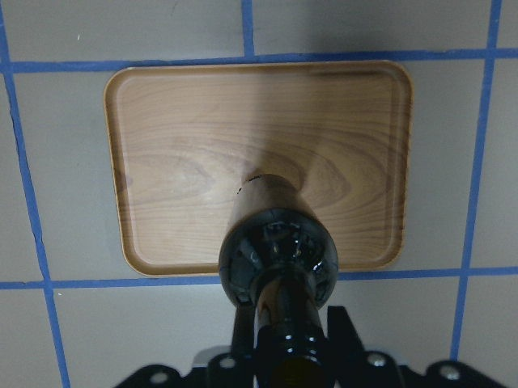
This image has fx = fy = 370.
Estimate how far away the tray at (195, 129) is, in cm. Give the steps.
True size ≈ 31.3 cm
Edges: (113, 172), (406, 164)
Size in the image = √((406 − 113)² + (172 − 164)²) = 293 px
Depth = focal length × true size / size in the image = 370 × 31.3 / 293 = 39.5 cm
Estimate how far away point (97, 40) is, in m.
0.366
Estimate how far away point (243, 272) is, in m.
0.211
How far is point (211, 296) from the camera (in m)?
0.440
